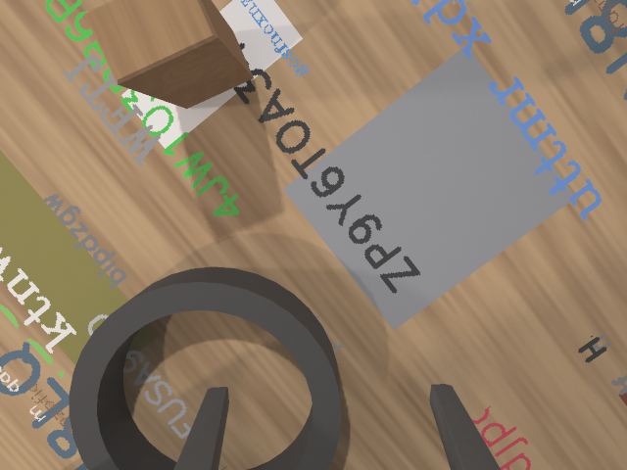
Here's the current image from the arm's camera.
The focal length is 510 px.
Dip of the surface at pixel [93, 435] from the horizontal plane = 0 deg
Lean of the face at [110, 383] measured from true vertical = 0 deg
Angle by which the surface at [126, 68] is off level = 0 deg
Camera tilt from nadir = 9 deg
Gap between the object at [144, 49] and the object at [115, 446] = 5.9cm
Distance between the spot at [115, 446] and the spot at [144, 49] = 14.2cm
